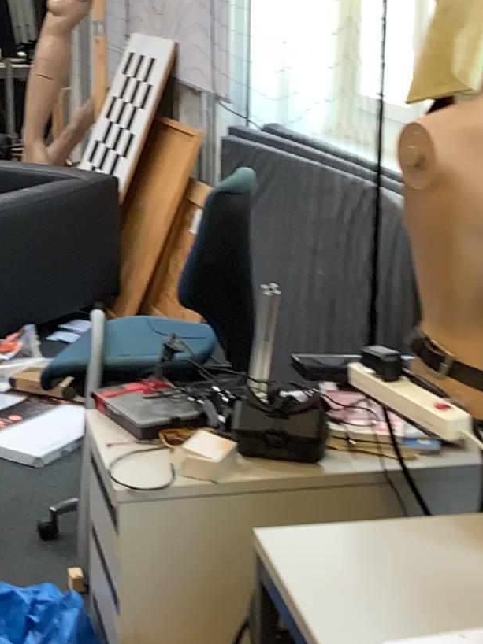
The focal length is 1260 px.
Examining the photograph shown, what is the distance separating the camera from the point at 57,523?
3.56 meters

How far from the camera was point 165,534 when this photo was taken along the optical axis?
8.04ft

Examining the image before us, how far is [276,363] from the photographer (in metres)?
3.79

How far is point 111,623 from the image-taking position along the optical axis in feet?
8.06

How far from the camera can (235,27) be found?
15.3 ft

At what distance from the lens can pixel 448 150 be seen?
2.05 m

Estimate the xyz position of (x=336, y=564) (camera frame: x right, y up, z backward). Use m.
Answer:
(0.13, -0.34, -1.88)

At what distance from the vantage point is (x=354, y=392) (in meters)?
2.52

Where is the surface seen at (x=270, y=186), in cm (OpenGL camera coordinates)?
(10, 46, -425)

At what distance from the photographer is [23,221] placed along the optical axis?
16.0 feet

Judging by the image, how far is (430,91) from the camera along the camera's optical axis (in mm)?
2110

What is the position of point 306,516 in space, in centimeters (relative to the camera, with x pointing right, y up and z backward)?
(12, -37, -254)
